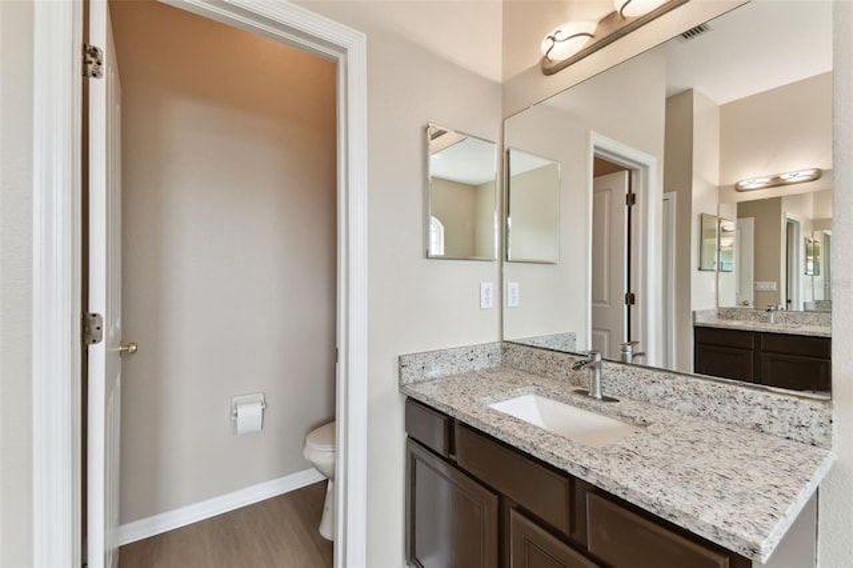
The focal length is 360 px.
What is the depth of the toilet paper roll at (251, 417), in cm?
205.5
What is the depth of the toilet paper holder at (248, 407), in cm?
211.5
